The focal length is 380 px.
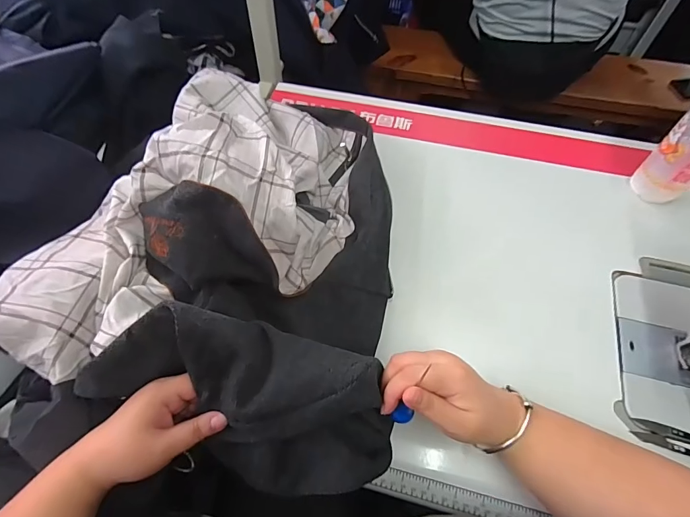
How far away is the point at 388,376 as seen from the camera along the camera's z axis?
1.106 feet

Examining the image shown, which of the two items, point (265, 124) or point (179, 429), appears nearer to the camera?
point (179, 429)

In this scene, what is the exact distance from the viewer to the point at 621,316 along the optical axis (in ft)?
1.49

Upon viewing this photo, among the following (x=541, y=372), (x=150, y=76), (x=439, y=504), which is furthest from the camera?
(x=150, y=76)

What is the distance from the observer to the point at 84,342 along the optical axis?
1.089ft

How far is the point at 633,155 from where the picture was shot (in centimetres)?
55.4

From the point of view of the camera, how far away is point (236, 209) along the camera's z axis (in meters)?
0.34

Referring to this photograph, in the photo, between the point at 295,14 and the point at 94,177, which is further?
the point at 295,14

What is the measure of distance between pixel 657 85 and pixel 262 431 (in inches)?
54.69

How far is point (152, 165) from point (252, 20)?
343 mm

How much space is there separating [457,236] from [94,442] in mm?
453

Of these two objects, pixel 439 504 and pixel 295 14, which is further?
pixel 295 14

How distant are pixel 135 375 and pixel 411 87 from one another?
1164 millimetres

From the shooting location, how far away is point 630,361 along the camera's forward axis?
42.8cm

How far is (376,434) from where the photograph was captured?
0.34m

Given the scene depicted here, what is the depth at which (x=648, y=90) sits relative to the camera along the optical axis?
3.748ft

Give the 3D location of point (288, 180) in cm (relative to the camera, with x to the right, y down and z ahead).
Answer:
(-5.6, -7.5, 36.8)

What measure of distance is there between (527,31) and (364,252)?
868mm

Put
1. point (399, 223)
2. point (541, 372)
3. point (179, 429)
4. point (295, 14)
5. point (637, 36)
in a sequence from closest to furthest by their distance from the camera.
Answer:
point (179, 429) → point (541, 372) → point (399, 223) → point (295, 14) → point (637, 36)

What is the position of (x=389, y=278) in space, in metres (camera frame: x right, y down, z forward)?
(0.052, 0.025, 0.461)

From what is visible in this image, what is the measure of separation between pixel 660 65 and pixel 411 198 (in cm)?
107.8

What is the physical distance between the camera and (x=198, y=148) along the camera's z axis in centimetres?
33.6

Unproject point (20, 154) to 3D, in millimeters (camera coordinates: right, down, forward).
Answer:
(-385, -123, 434)
